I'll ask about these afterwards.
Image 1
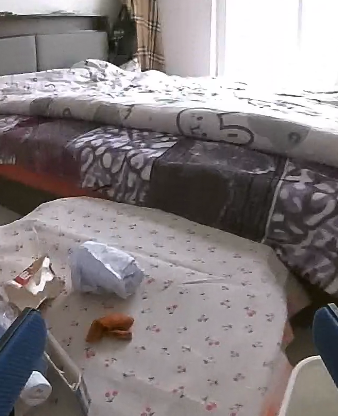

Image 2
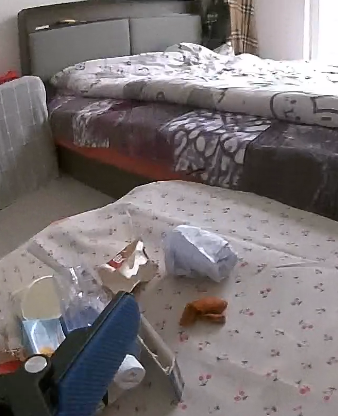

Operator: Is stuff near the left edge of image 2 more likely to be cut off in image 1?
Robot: yes
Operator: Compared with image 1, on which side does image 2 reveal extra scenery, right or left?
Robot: left
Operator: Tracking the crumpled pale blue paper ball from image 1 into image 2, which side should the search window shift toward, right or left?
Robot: right
